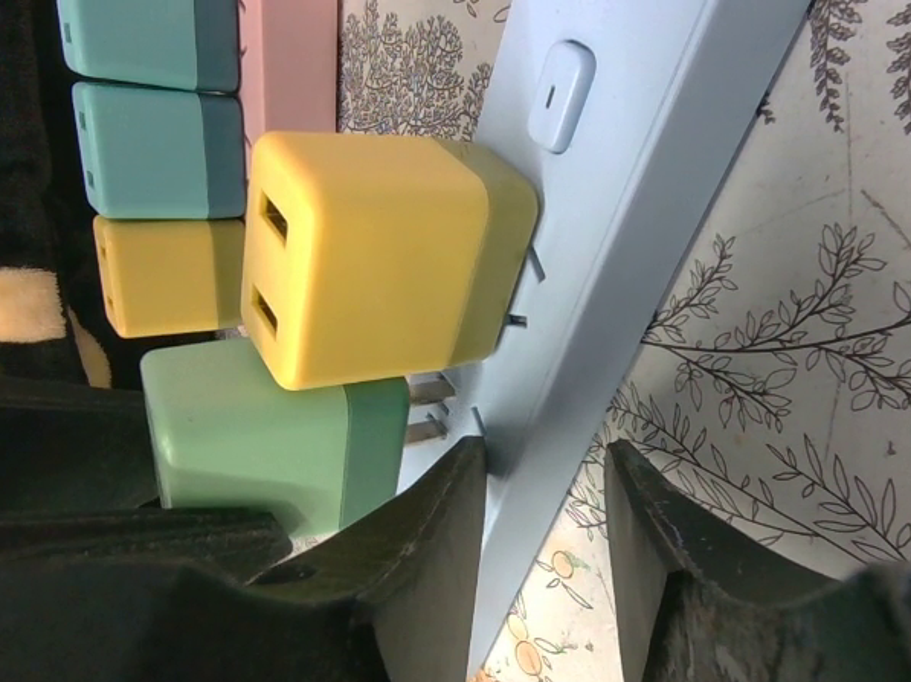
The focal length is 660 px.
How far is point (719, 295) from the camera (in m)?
0.131
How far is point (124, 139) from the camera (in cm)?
20.5
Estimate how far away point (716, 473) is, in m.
0.139
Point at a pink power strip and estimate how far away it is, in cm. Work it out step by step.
Position in the image: (307, 37)
Edge pixels: (240, 84), (336, 84)
Size in the image = 336 - 240 = 96 px
Real size ≈ 3.1 cm
Distance from the camera = focal length · real size / size in the image = 660 · 3.1 / 96 = 21.3 cm
